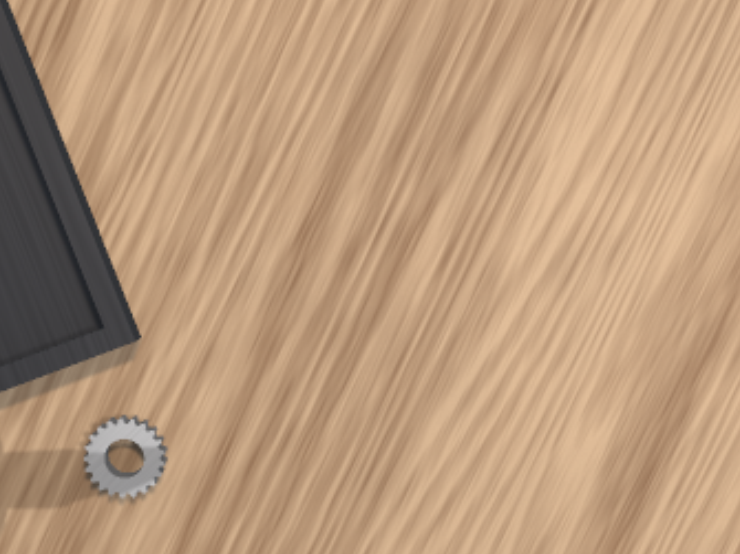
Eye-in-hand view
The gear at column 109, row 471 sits thirty-three centimetres from the camera.
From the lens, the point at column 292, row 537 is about thirty-four centimetres away.
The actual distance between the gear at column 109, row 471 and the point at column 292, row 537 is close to six centimetres.
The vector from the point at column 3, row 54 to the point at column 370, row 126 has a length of eleven centimetres.
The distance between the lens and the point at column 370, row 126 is thirty-four centimetres.
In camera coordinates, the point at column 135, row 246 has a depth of thirty-four centimetres.
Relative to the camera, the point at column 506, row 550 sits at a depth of thirty-five centimetres.
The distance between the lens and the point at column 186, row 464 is thirty-four centimetres.
